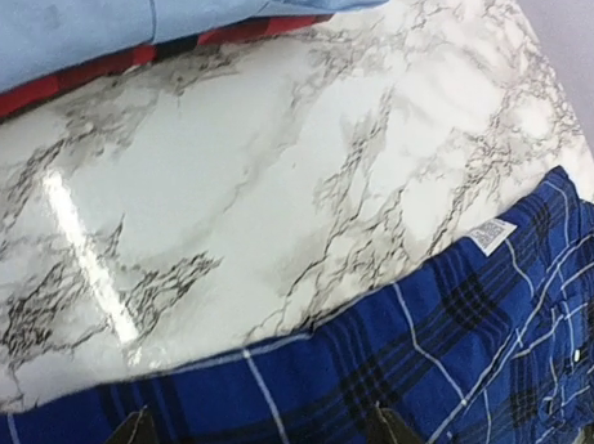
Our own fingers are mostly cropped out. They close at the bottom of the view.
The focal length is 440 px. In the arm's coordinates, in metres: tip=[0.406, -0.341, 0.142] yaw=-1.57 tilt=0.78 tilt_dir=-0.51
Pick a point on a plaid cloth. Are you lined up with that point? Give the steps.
Plaid cloth: at (486, 350)
Spot straight below the gripper: (151, 365)
Offset right in the picture ≈ 0.231 m
Offset up in the picture ≈ -0.011 m, ignoring height (the point only appears above the landing spot because of the viewpoint)
Picture right, in the arm's axes = (cos(yaw), sin(yaw)) = (cos(-1.57), sin(-1.57)) = (0.001, -1.000)
Picture up, in the arm's axes = (-sin(yaw), cos(yaw)) = (1.000, 0.001)
Move = offset right × picture right + offset up × picture up = 0.231 × (0.001, -1.000) + (-0.011) × (1.000, 0.001) = (-0.011, -0.231) m
New position = tip + move = (0.406, -0.341) + (-0.011, -0.231) = (0.395, -0.572) m
Distance to move = √((-0.011)² + (-0.231)²) = 0.231 m
Lined up (within 0.02 m)? 0.231 ≥ 0.02, so no
